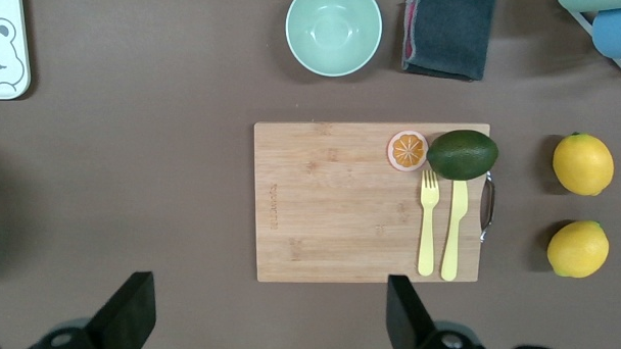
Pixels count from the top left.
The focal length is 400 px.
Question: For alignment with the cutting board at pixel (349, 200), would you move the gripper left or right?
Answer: Right.

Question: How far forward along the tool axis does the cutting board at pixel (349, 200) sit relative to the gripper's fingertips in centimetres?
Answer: 39.6 cm.

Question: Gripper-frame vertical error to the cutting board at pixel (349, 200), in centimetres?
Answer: 7.3 cm down.

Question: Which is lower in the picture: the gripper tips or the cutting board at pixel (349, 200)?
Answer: The gripper tips.

